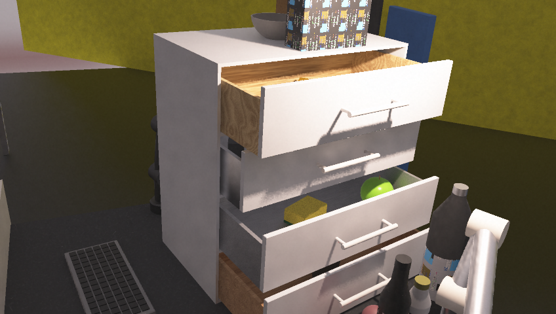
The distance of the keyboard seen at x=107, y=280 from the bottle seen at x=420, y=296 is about seventy centimetres.
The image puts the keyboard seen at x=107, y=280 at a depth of one hundred fourteen centimetres.
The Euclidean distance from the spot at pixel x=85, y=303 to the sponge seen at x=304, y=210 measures fifty-two centimetres.
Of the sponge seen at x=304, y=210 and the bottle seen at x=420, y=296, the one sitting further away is the sponge.
